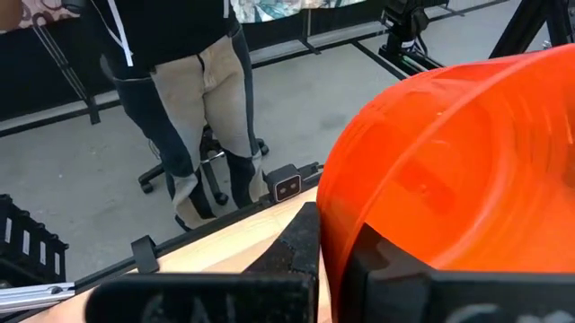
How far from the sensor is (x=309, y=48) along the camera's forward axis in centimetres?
220.0

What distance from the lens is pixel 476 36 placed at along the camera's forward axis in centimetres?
231.5

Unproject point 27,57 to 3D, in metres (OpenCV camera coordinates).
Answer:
(-1.379, -0.556, 1.521)

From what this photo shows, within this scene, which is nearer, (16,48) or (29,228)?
(29,228)

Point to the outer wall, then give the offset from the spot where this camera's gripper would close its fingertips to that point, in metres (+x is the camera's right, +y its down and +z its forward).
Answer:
(346, 193), offset (0.007, -0.009, -0.019)

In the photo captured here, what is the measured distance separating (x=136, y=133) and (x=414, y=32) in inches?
58.63

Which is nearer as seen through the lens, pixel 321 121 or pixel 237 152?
pixel 237 152

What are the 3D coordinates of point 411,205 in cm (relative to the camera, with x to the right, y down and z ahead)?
(5.9, 2.0, 13.8)

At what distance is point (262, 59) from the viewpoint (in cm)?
209.0

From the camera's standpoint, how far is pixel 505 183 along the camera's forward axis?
0.439ft

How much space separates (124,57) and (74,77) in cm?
138.7

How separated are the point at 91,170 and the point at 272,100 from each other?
104.4 cm

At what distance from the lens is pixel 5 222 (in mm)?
451

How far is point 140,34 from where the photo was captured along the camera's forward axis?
0.58 m

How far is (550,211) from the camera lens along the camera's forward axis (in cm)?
13.0

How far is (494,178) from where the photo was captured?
135mm

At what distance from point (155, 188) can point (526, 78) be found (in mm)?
1453

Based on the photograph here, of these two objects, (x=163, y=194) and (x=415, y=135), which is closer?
(x=415, y=135)
